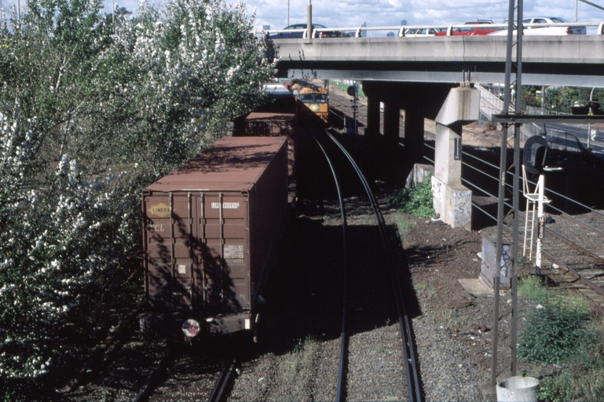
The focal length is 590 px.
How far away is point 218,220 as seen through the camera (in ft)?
31.7

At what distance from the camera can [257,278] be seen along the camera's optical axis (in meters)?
10.6

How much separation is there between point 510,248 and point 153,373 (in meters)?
8.42

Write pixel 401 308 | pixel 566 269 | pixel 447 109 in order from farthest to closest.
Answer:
pixel 447 109, pixel 566 269, pixel 401 308

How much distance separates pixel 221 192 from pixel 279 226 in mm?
6053

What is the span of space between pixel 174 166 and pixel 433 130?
44299 millimetres

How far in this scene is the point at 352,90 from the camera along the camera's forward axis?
51.1 metres

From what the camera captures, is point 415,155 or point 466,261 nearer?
point 466,261

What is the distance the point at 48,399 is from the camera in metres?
8.15

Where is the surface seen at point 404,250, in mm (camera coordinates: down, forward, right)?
(1466, 17254, 3001)

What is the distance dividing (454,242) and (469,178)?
542 inches

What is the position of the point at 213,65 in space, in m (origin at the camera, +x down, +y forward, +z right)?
(-3.96, 17.08, -2.60)

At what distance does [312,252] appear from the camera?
56.0ft

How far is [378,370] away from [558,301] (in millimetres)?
4187

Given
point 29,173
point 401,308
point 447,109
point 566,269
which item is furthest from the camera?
point 447,109

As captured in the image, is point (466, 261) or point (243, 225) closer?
point (243, 225)

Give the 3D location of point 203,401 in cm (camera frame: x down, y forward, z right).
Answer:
(289, 845, -142)

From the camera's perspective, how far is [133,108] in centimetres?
1336

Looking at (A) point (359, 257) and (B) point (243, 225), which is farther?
(A) point (359, 257)

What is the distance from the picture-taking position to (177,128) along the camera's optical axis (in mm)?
14316

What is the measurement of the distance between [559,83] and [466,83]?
10.1 ft

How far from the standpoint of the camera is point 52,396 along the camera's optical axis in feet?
27.2

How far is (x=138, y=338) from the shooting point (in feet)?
36.2
